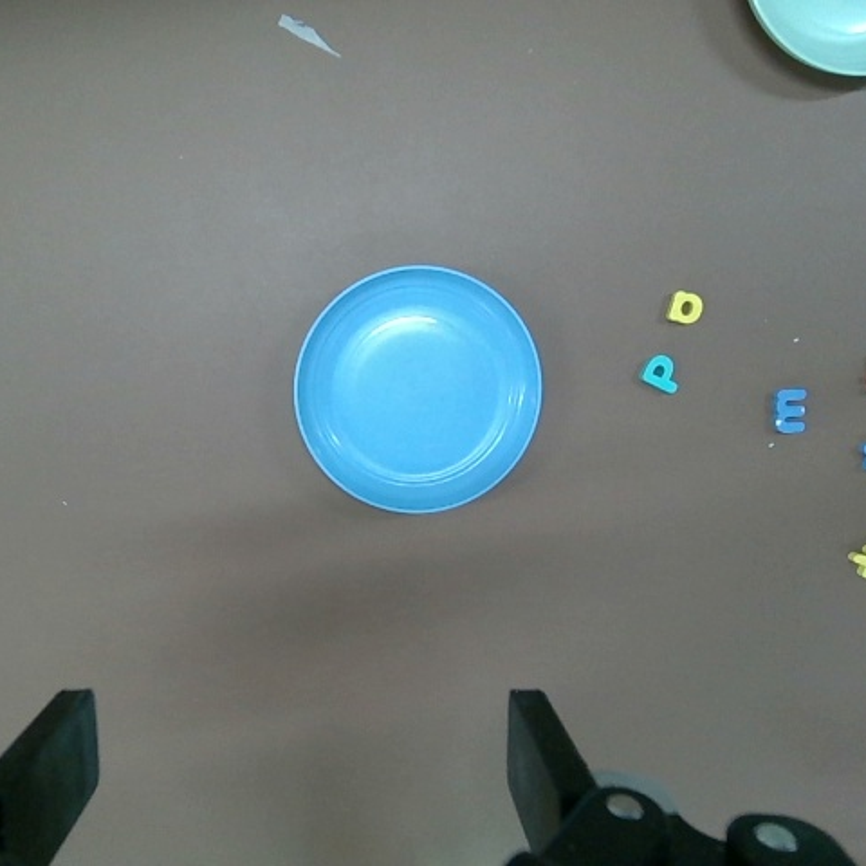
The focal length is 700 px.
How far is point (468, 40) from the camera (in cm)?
54.3
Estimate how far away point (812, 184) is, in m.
0.56
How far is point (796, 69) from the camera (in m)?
0.55
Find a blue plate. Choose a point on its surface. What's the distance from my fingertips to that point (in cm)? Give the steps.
Where the fingertips would meet: pixel (304, 705), depth ~ 16.4 cm
Blue plate: pixel (417, 374), depth ~ 57.0 cm
Ahead = object depth - fingertip depth = 57.0 - 16.4 = 40.6 cm
Right of the fingertips ~ 6.7 cm
Down from the fingertips ~ -11.6 cm
Distance = sqrt(ahead**2 + right**2 + down**2) = sqrt(40.6**2 + 6.7**2 + (-11.6)**2) = 42.8 cm
